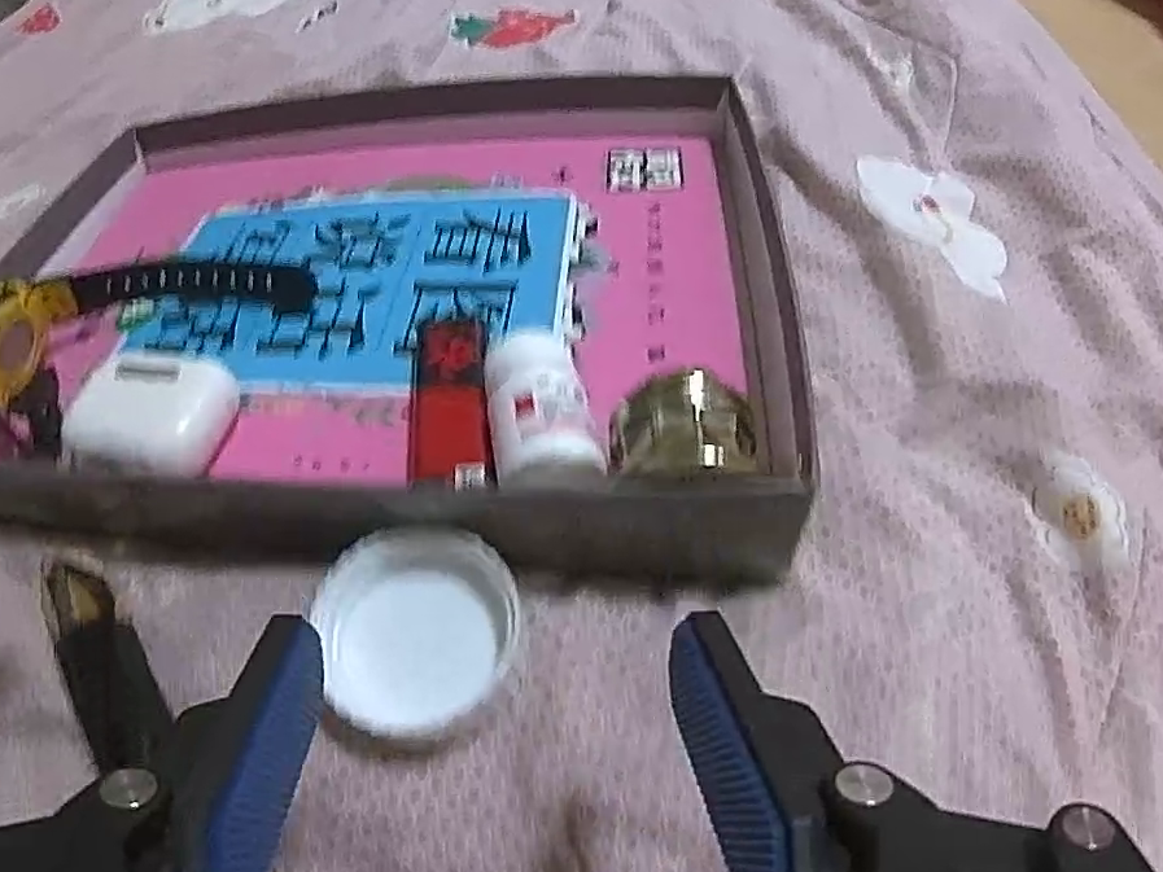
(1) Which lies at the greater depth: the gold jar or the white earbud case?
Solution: the white earbud case
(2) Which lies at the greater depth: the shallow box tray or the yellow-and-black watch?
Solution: the yellow-and-black watch
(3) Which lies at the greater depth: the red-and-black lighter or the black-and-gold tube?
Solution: the red-and-black lighter
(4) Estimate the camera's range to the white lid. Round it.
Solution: 18 cm
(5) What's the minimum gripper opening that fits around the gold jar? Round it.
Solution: 4 cm
